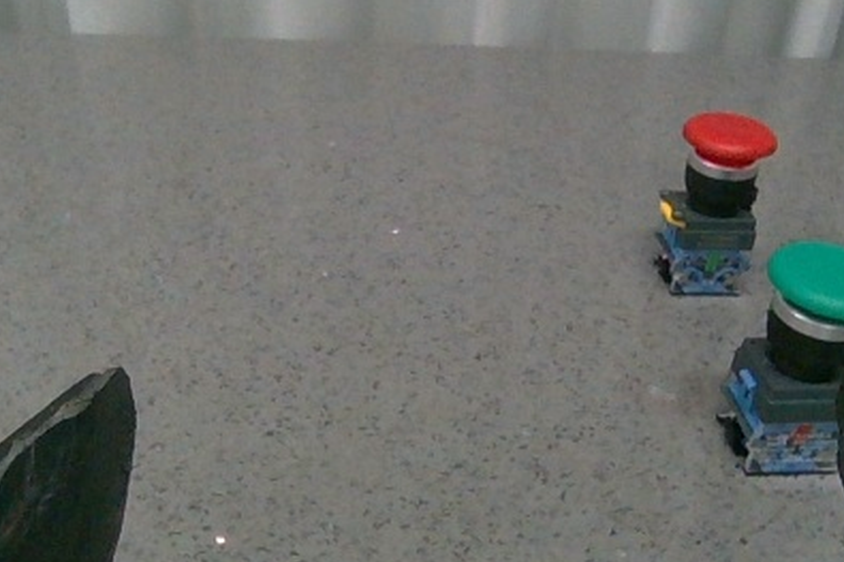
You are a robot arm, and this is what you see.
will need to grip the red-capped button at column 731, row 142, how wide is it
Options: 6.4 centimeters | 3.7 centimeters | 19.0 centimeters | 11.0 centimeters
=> 3.7 centimeters
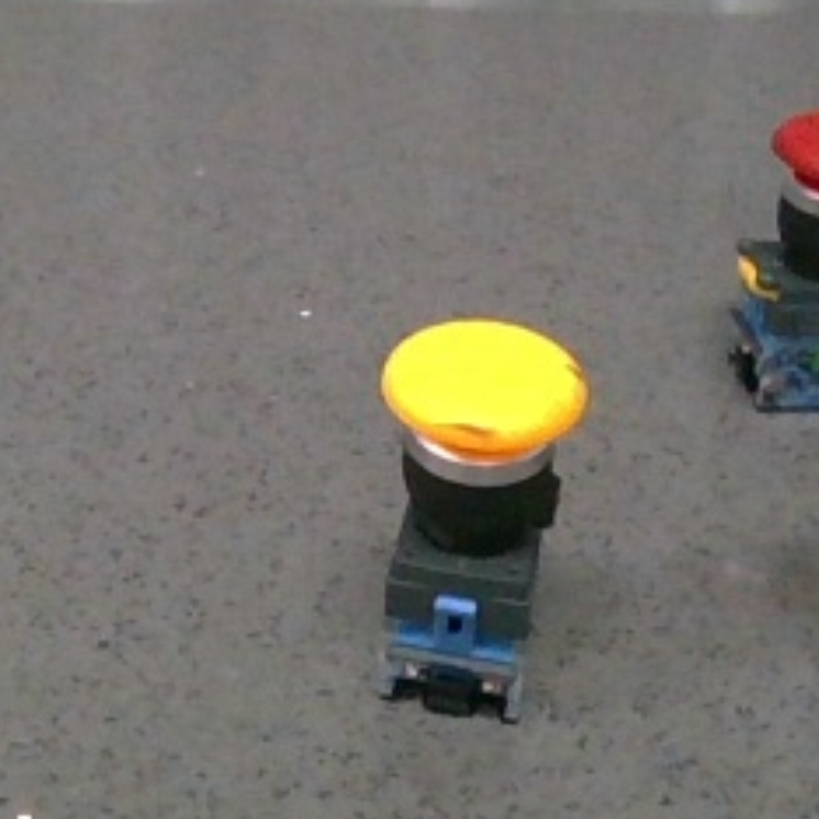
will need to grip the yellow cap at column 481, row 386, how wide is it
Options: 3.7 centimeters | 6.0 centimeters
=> 3.7 centimeters
